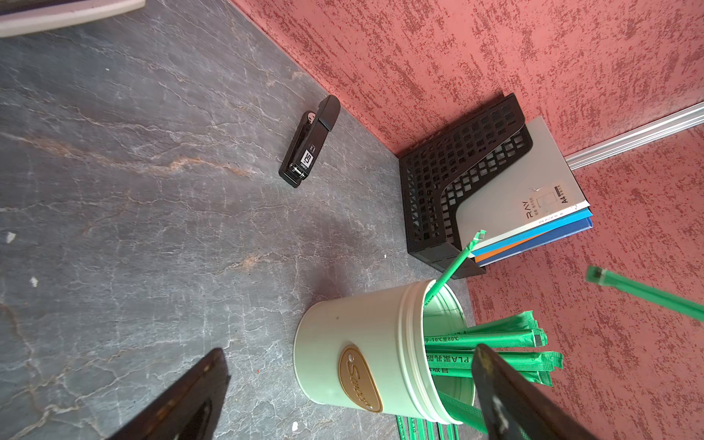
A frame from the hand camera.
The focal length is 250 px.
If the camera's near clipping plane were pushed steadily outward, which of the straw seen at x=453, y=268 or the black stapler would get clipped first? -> the straw
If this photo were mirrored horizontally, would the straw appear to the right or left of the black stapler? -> left
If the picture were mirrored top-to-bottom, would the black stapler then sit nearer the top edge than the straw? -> no
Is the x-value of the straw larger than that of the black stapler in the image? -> yes
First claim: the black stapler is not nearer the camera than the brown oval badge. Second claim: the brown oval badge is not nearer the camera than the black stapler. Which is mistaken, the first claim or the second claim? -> the second claim
